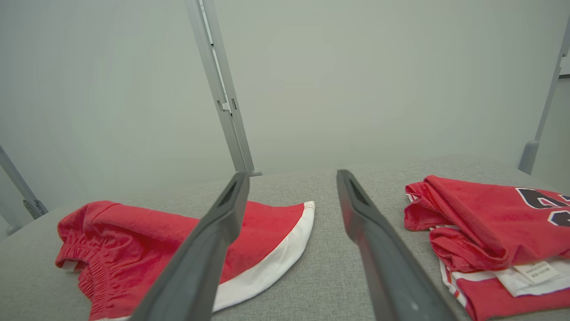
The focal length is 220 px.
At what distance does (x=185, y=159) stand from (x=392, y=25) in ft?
2.614

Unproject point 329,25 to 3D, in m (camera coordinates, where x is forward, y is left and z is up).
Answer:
(0.607, -0.123, 0.373)

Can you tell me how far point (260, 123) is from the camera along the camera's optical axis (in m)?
0.745

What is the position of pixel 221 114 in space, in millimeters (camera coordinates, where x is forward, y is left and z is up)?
(746, 217, 152)

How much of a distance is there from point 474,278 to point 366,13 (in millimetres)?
642

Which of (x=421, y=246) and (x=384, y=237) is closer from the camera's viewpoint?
(x=384, y=237)

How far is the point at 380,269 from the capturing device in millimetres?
65

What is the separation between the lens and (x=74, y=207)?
1.679 feet

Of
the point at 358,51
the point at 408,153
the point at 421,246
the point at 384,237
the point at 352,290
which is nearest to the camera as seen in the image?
the point at 384,237

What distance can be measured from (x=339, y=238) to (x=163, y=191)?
412mm

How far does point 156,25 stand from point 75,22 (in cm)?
27.7

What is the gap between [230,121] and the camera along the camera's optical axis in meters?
0.753

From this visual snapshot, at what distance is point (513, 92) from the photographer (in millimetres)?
632

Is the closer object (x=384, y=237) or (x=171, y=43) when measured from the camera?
(x=384, y=237)

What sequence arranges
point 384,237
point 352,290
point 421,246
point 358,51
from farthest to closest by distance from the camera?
point 358,51 > point 421,246 > point 352,290 > point 384,237

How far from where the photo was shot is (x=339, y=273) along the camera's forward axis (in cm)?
23.8

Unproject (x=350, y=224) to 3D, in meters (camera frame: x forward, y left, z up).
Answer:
(0.088, -0.026, -0.026)

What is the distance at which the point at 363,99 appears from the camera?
682 millimetres

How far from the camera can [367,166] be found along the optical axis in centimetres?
45.6

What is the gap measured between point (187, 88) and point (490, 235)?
0.788 meters

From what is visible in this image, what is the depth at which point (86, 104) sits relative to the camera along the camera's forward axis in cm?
76.3

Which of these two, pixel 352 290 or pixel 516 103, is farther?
pixel 516 103

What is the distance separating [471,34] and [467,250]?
66.1 centimetres
